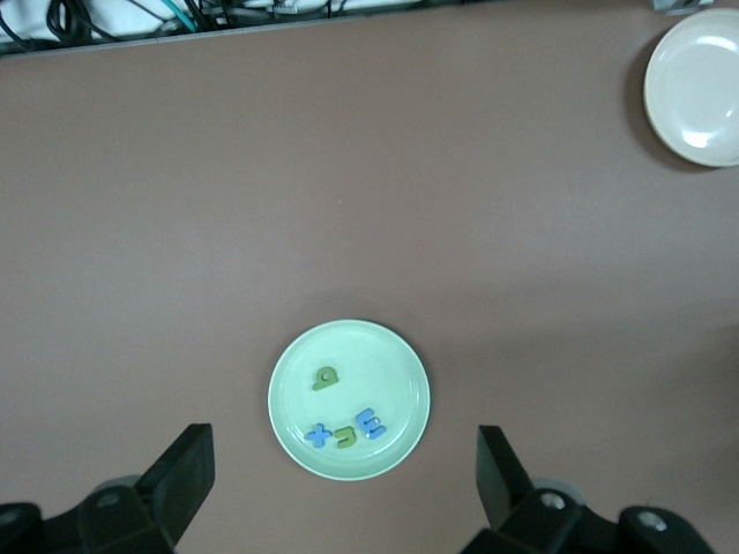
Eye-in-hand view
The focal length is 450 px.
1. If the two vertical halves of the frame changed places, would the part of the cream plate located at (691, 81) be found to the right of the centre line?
no
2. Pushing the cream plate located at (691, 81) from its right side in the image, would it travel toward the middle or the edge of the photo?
the middle
